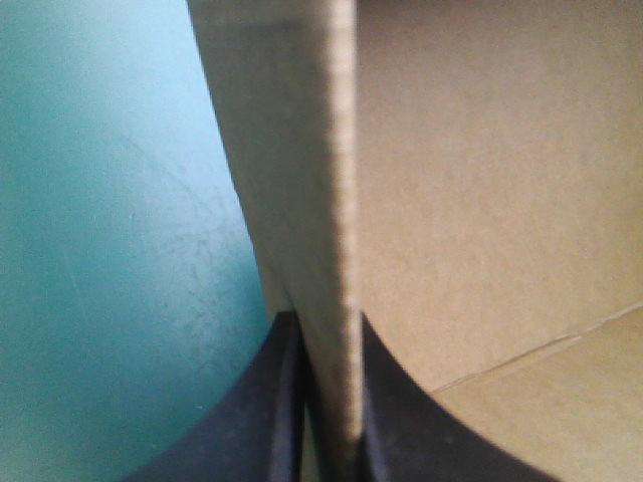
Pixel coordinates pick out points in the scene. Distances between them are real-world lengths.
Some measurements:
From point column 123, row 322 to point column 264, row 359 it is 0.218 m.
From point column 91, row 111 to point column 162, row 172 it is 0.060 m.
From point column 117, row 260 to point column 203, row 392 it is 0.091 m.
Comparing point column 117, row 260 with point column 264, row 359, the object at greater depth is point column 117, row 260.
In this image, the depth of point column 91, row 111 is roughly 0.317 m.
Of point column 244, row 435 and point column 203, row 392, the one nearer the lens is point column 244, row 435.
